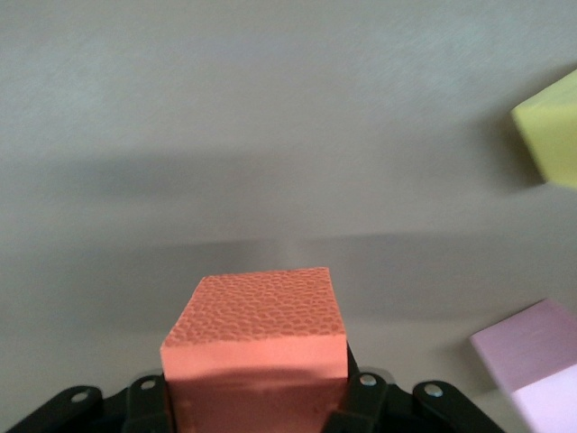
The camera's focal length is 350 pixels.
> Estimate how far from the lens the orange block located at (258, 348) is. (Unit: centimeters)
10.8 centimeters
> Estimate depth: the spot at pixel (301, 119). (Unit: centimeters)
23.0 centimeters
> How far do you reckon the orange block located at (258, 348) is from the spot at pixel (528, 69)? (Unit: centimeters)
23.7 centimeters
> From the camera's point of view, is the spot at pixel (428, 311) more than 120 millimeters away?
Yes
